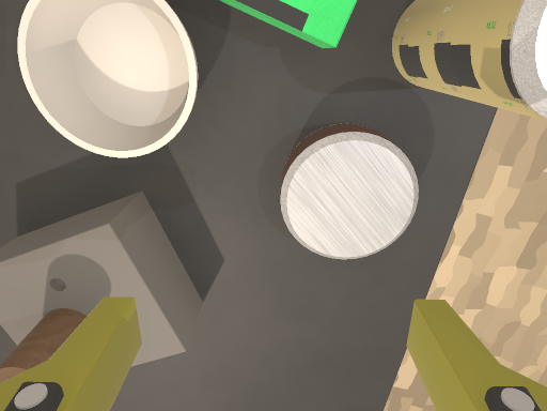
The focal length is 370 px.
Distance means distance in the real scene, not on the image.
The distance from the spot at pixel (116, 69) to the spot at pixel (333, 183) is 15.2 centimetres.
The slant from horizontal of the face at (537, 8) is 45 degrees.
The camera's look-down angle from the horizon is 67 degrees.
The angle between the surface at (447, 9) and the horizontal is 90 degrees.
